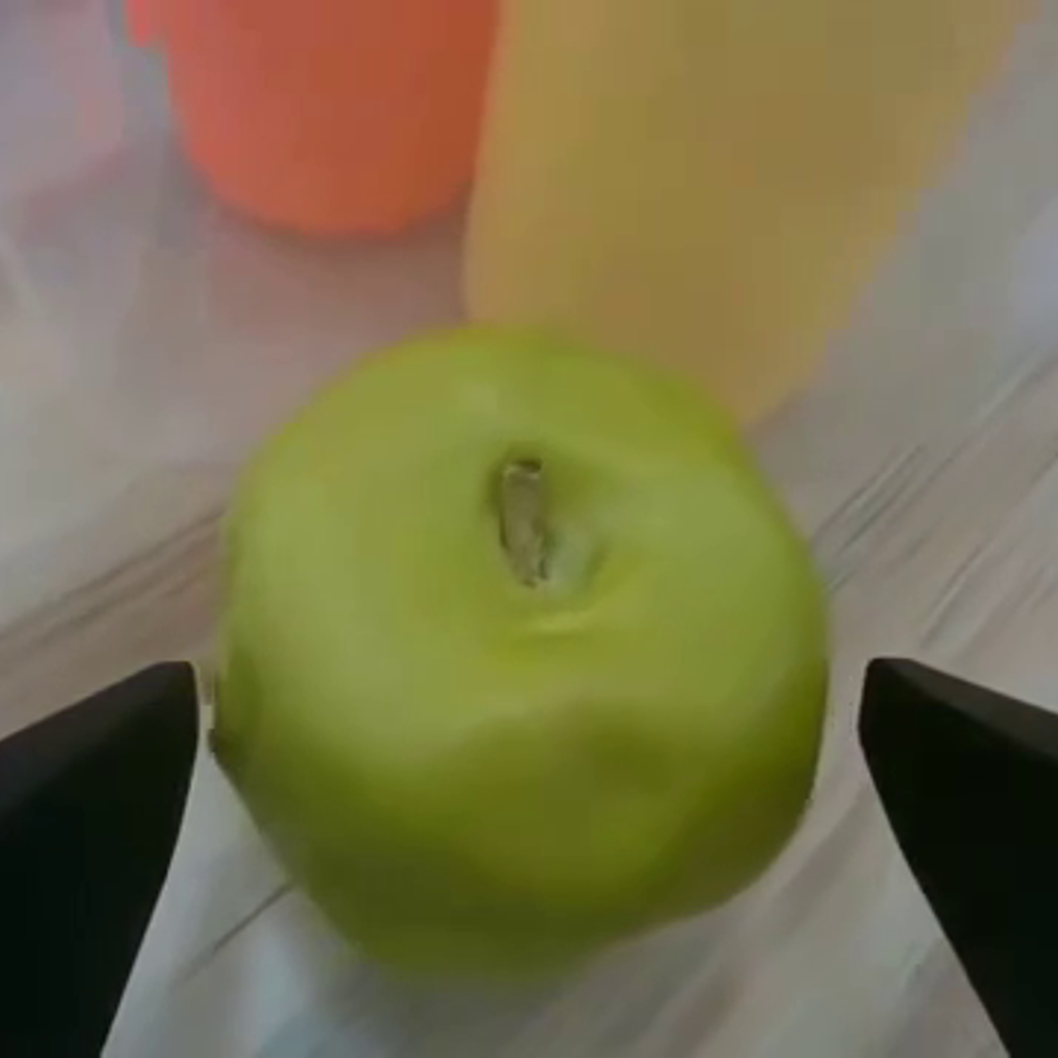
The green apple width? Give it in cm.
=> I'd put it at 5.8 centimetres.
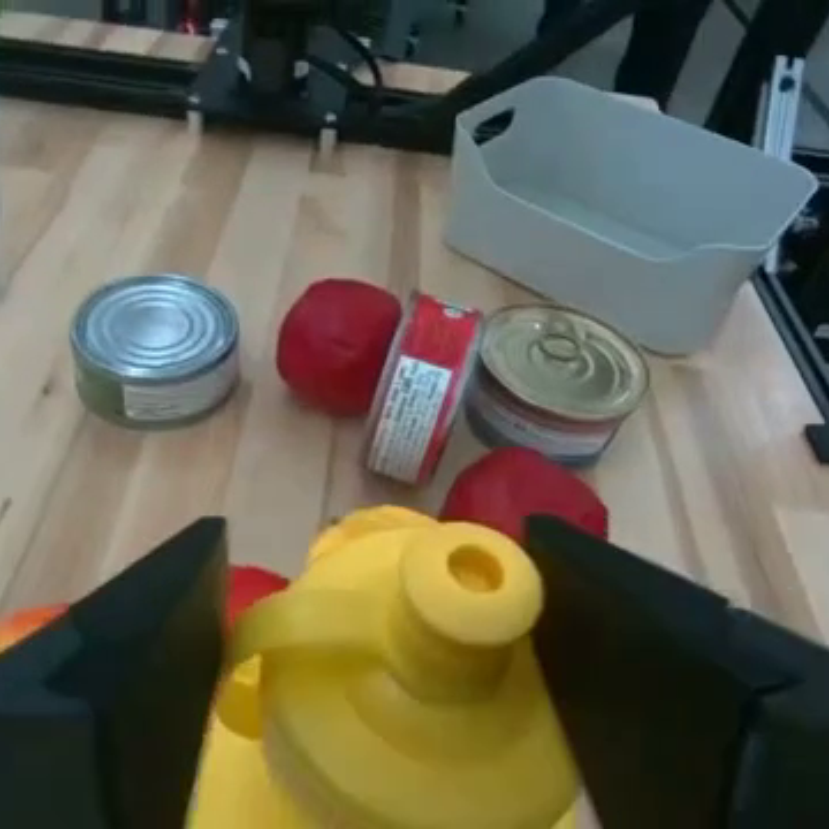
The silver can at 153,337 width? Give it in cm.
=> I'd put it at 7.7 centimetres.
